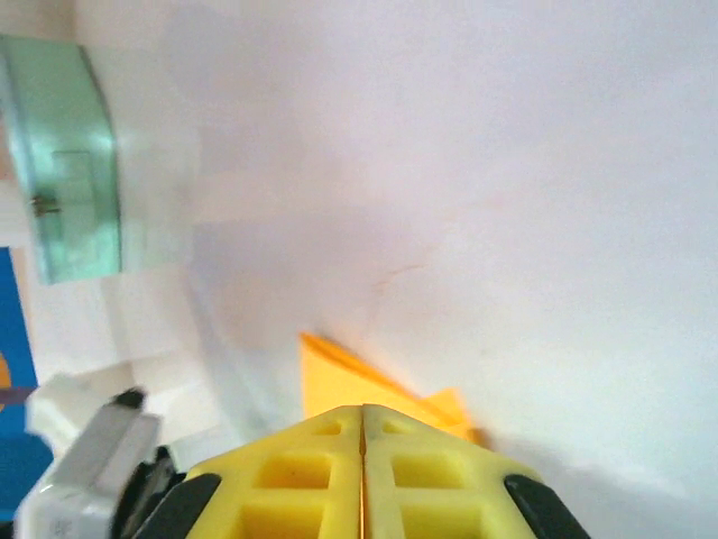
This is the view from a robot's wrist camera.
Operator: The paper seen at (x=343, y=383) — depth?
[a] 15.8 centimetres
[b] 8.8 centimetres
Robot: a
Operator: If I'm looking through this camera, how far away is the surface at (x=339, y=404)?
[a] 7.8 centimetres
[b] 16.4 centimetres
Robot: b
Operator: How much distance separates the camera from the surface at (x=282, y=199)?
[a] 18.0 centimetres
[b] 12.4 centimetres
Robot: a
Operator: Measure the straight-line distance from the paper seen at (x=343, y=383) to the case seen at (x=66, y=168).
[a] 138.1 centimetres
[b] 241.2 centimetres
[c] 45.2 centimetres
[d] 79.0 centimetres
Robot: c
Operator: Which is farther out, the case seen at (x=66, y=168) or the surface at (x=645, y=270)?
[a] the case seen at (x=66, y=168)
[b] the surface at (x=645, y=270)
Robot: a
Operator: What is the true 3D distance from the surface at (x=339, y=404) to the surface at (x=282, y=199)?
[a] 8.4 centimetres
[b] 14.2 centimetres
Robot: a
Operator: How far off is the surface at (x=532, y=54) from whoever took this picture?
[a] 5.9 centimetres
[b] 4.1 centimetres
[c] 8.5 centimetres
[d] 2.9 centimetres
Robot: c
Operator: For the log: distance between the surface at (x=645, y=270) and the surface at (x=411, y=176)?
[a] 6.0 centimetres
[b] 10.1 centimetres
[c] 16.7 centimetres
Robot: a
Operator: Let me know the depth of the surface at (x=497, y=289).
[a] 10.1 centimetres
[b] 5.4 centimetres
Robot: a
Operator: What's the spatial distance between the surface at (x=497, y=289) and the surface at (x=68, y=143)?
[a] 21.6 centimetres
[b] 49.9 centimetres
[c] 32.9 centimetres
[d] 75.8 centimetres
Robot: b
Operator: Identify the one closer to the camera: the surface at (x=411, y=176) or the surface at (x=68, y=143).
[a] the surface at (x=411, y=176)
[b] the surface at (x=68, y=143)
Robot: a
